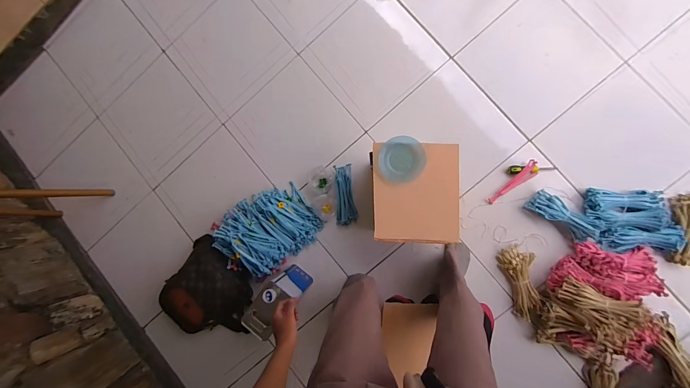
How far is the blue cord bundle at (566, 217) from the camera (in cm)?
104.4
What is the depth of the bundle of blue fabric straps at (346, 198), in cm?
115.3
